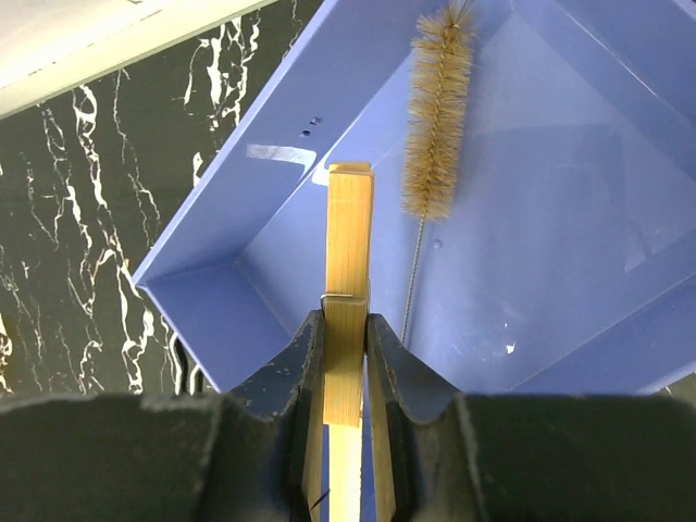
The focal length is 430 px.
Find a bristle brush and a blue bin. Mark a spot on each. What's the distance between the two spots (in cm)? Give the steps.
Bristle brush: at (440, 73), depth ≈ 18.1 cm
Blue bin: at (557, 288), depth ≈ 19.6 cm
Difference across the image ≈ 10.9 cm
Depth difference = 19.6 − 18.1 = 1.5 cm
Straight-line distance = √(difference across the image² + depth difference²) = √(10.9² + 1.5²) = 11.0 cm
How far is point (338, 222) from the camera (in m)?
0.12
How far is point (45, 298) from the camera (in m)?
0.38
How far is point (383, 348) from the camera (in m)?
0.10
